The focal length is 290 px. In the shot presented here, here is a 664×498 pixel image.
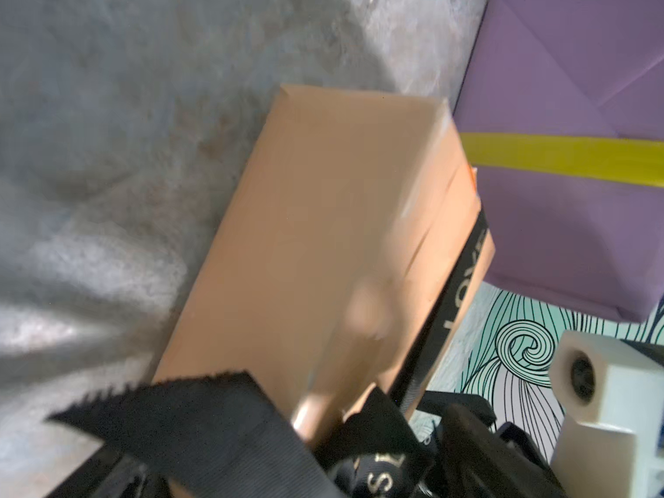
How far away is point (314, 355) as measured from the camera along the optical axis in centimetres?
7.7

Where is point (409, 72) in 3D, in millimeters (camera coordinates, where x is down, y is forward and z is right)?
(-89, 165, 41)

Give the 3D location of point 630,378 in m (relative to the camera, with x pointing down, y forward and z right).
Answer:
(0.048, 0.130, 0.118)

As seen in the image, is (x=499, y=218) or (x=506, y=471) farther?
(x=499, y=218)

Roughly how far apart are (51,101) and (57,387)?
7.9cm

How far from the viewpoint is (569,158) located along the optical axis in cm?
17.8

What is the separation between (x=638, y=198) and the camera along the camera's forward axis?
0.541 feet

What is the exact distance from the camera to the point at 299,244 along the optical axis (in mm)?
87

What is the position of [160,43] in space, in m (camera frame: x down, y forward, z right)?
(-0.053, 0.076, -0.047)

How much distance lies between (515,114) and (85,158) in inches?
8.78

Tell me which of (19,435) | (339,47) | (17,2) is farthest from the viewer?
(339,47)

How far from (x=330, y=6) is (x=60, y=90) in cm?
9.5

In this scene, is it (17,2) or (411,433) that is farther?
(411,433)

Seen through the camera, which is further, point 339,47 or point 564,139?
point 564,139

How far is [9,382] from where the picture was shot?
0.241ft

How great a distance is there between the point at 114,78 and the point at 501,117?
21.1 cm

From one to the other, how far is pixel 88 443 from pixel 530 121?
26.4 cm

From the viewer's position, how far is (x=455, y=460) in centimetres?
9.0

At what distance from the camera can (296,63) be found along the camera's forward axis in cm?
11.0

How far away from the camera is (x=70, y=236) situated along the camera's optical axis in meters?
0.074

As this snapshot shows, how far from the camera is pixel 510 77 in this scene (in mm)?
196

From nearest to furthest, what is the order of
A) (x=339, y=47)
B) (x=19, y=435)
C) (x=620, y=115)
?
(x=19, y=435)
(x=339, y=47)
(x=620, y=115)

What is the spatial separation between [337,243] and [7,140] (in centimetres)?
8.1
